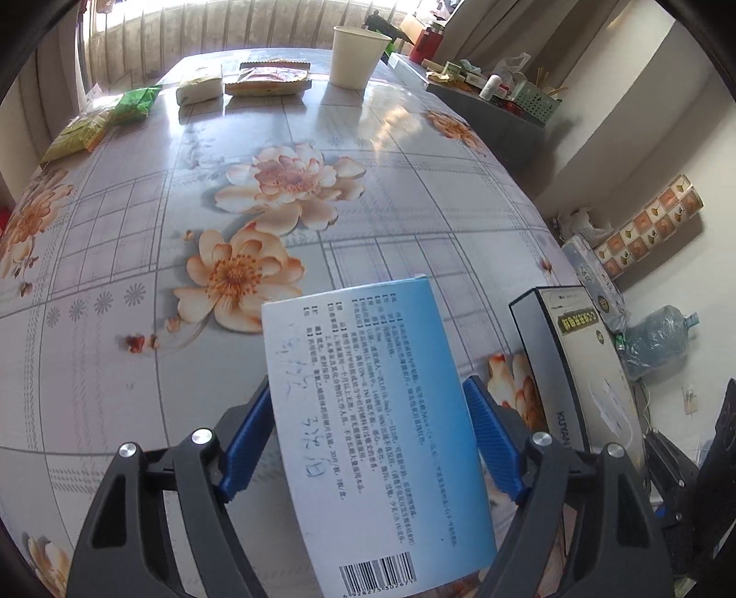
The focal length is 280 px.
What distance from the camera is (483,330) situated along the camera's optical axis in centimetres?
16.7

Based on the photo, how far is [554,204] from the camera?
3.547 feet

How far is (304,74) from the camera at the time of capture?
0.249 meters

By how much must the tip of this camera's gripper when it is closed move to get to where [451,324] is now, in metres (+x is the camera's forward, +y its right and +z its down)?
(0.031, 0.050, -0.026)

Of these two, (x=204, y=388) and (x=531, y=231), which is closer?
(x=204, y=388)

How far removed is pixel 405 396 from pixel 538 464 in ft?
0.171

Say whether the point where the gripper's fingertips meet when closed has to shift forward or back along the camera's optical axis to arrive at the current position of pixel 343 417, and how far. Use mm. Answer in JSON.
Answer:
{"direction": "back", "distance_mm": 40}

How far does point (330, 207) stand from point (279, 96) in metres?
0.197

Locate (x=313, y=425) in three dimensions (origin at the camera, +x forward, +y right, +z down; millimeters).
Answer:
(88, -18, 39)

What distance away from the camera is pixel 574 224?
112.0 centimetres

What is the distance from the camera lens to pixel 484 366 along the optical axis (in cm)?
15.6

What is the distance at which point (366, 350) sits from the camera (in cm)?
10.4

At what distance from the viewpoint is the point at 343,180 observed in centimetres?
19.4

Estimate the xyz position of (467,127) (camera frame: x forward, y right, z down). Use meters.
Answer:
(0.318, 0.138, -0.254)

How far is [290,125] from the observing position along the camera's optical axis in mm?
214

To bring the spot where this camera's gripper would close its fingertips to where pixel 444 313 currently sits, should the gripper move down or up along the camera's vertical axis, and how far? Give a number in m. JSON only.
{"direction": "up", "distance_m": 0.032}

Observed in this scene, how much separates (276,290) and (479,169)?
244 millimetres

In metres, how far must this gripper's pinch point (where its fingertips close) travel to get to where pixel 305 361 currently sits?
0.041

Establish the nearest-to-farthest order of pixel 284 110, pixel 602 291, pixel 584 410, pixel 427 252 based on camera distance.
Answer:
1. pixel 584 410
2. pixel 427 252
3. pixel 284 110
4. pixel 602 291

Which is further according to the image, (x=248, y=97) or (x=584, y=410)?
(x=248, y=97)

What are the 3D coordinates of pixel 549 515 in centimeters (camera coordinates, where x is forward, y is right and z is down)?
(4.2, 4.2, 4.7)

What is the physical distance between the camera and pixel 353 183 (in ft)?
0.638

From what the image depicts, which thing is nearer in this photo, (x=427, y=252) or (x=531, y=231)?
(x=427, y=252)

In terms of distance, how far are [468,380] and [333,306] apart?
62 mm

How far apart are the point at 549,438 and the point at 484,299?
12.1cm

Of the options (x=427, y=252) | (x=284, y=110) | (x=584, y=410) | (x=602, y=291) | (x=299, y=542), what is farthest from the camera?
(x=602, y=291)

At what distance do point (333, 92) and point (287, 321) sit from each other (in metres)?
0.315
